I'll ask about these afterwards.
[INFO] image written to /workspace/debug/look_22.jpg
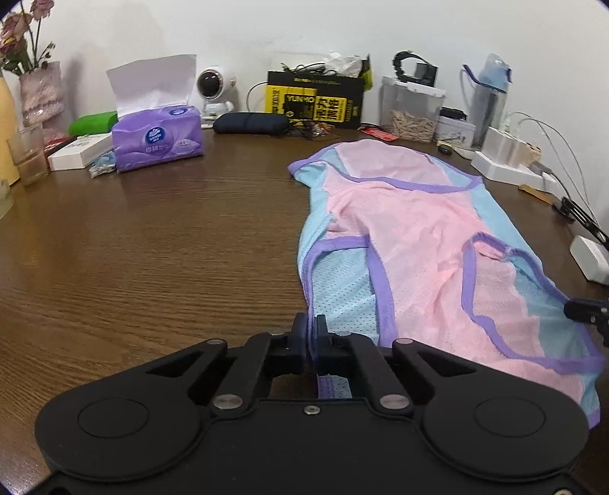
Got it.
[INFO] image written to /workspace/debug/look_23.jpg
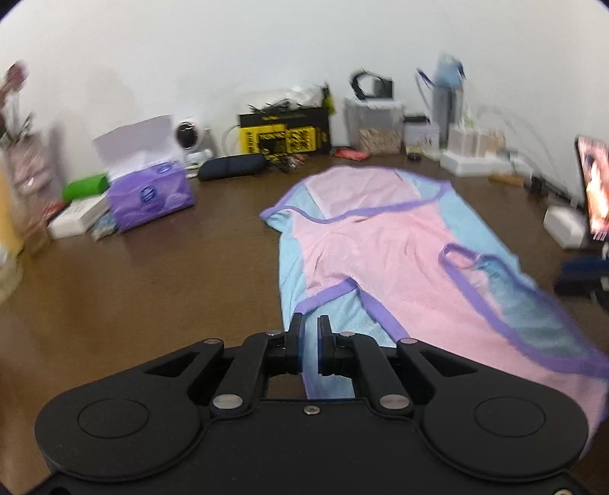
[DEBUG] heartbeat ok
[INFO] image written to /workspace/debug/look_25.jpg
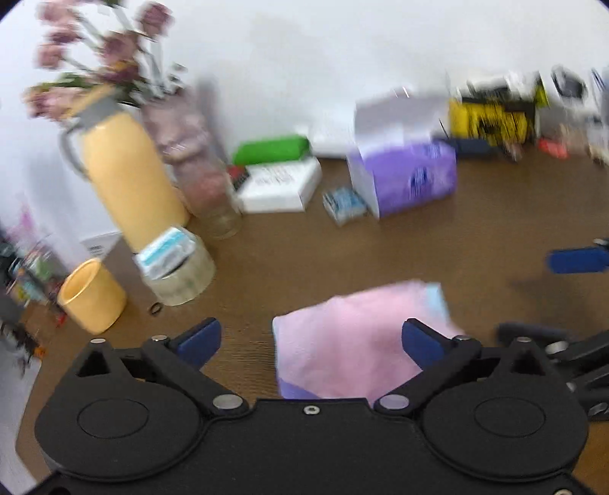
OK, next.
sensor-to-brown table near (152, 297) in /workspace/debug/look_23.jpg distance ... 10.0 inches
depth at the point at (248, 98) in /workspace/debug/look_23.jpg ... 22.5 inches
